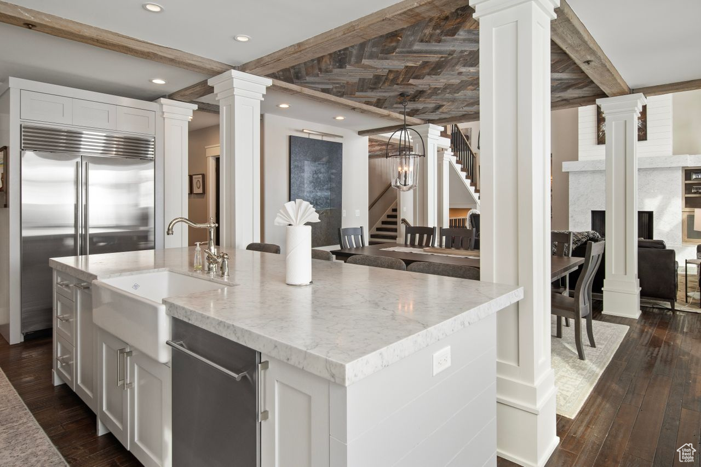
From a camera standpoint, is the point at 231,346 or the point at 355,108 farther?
the point at 355,108

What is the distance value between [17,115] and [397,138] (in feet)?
19.5

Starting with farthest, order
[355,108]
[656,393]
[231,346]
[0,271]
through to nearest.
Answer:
[355,108] → [0,271] → [656,393] → [231,346]

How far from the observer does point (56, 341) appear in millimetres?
2795

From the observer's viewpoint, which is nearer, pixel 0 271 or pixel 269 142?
pixel 0 271

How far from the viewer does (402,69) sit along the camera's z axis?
3955 millimetres

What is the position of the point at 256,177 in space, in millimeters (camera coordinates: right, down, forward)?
(-914, -540, 4055)

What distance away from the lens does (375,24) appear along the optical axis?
2.76 metres

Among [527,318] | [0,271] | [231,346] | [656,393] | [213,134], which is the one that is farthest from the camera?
[213,134]

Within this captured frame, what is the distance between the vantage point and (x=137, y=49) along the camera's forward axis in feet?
10.6

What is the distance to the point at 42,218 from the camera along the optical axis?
394cm

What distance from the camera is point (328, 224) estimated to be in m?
6.77

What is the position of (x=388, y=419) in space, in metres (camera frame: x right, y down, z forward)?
(0.10, 0.51, 1.15)

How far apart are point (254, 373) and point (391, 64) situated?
3.30m

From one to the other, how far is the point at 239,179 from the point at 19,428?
2.38 meters

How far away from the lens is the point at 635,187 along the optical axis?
4555 mm

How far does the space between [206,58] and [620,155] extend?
439cm

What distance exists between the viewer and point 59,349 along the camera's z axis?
2779 mm

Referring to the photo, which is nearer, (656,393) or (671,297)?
(656,393)

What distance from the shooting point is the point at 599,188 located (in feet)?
28.0

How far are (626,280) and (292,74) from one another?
166 inches

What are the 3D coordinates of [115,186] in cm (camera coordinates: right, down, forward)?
(-247, -49, 440)

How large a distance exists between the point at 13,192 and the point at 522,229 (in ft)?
14.0
